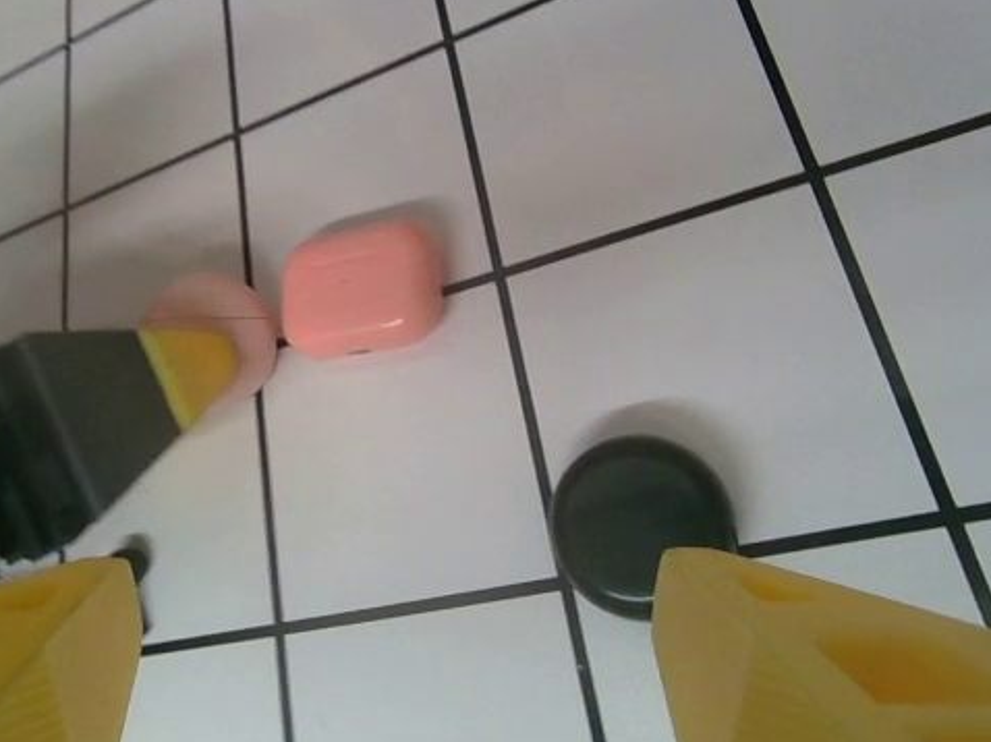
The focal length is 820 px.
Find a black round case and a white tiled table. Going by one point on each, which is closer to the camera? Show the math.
Black round case: pixel (643, 525), depth: about 22.0 cm
White tiled table: pixel (647, 100), depth: about 27.3 cm
Compare the depths: 22.0 < 27.3
Closer: black round case
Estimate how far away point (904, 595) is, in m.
0.202
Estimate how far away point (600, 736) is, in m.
0.223
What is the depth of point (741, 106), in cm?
25.7
